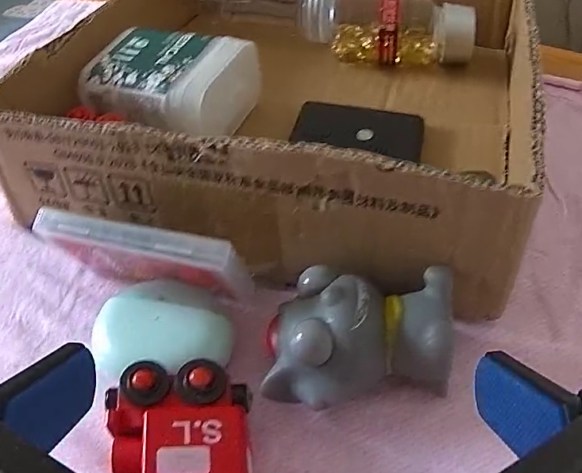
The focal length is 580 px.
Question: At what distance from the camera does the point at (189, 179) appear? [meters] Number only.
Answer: 0.234

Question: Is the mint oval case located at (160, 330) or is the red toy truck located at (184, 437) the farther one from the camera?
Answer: mint oval case

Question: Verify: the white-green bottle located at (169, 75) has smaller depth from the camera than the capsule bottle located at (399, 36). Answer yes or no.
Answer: Yes.

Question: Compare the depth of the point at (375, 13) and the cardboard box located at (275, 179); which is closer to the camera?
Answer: cardboard box located at (275, 179)

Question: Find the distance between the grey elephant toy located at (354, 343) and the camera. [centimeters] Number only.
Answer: 20.8

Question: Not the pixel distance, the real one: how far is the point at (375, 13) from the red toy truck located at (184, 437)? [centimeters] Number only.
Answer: 28.4

